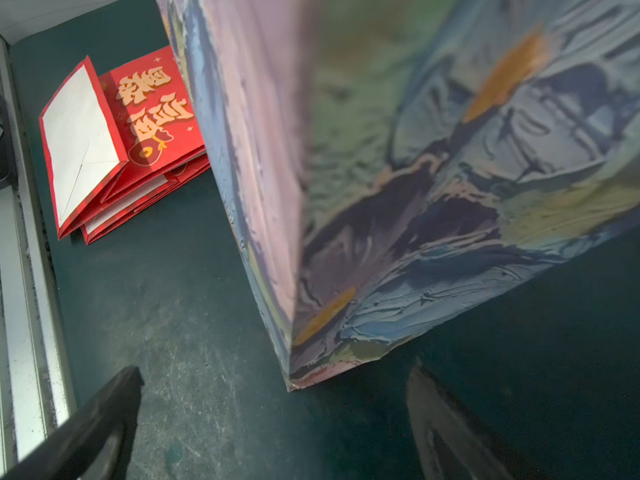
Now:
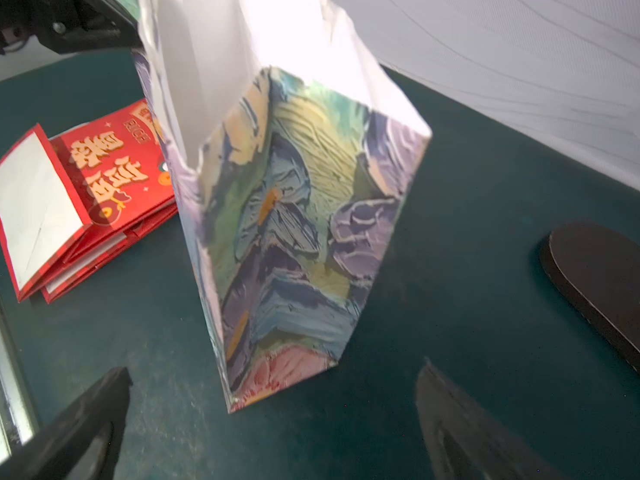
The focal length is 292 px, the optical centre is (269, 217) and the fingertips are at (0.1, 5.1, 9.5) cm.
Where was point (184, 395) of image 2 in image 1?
[215, 365]
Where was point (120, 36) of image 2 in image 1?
out of view
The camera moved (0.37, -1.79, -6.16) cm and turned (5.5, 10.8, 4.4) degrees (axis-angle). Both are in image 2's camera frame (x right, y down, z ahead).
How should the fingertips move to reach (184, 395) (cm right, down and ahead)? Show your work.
Match in image 1: (215, 365)
Lens distortion: small, but non-square pixels can throw off triangulation
Estimated depth ≈ 27.2 cm
Right of the camera ≈ -8.0 cm
Down from the camera ≈ 15.5 cm
From the fingertips = (right, down, depth) - fingertips = (-8.0, 15.5, 27.2) - (0.1, 5.1, 9.5) = (-8.1, 10.4, 17.7) cm
Between the fingers? no
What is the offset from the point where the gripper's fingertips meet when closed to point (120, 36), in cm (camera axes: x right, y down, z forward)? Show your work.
Match in image 1: out of view, so can't triangulate
Estimated depth ≈ 22.4 cm
Right of the camera ≈ -11.5 cm
Down from the camera ≈ -13.0 cm
From the fingertips = (right, down, depth) - fingertips = (-11.5, -13.0, 22.4) - (0.1, 5.1, 9.5) = (-11.6, -18.1, 12.9) cm
Between the fingers? no
